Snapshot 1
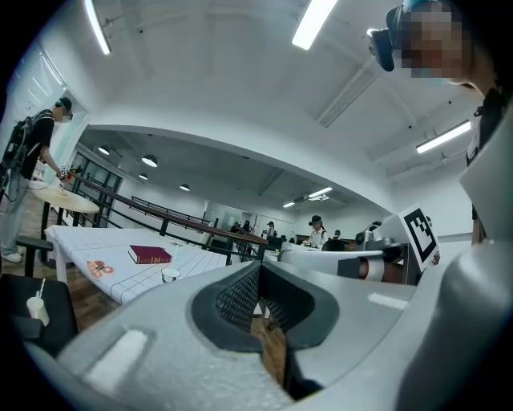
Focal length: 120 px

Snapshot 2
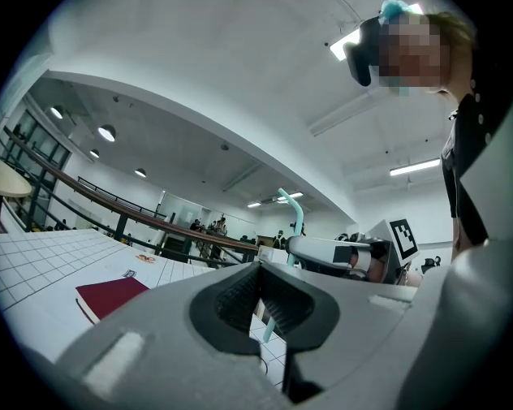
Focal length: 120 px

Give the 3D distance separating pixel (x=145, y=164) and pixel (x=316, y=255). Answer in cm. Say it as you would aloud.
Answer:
six hundred sixty-two centimetres
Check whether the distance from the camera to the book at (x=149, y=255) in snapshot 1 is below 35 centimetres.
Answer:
no
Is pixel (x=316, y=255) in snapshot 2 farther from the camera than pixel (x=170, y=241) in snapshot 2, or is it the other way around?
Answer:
pixel (x=170, y=241) in snapshot 2
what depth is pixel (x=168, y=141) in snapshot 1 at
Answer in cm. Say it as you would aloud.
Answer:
three hundred sixty-five centimetres
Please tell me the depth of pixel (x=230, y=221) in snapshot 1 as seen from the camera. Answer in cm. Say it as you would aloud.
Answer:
five hundred sixty-four centimetres
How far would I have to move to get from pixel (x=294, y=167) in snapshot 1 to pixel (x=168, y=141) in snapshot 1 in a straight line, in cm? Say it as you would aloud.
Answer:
four hundred seventy centimetres
